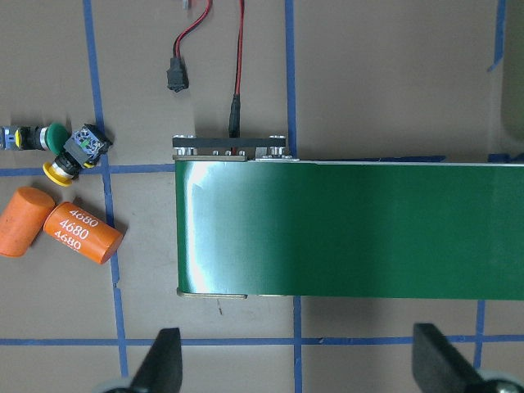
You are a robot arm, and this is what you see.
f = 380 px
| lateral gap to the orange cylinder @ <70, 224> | Left 24.9 cm |
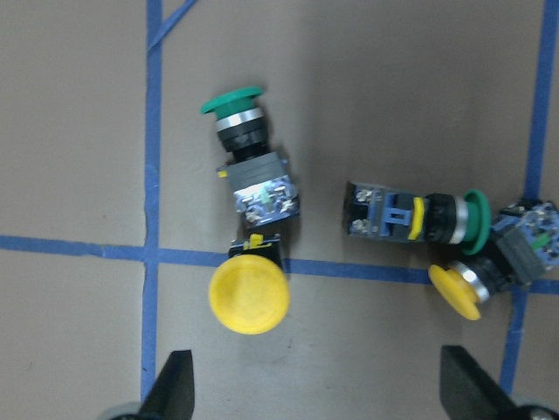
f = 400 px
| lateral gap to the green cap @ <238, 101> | Left 3.7 cm |
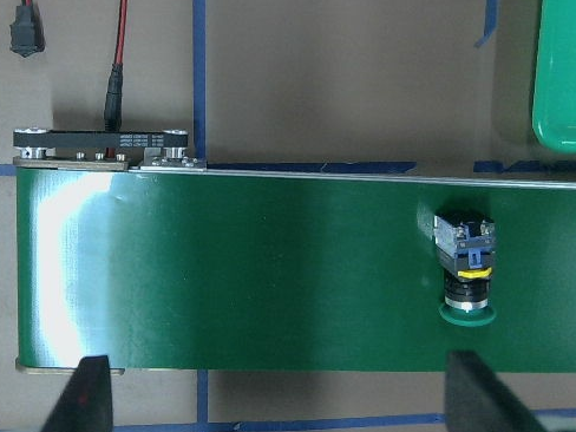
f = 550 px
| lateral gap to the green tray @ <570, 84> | Right 27.6 cm |
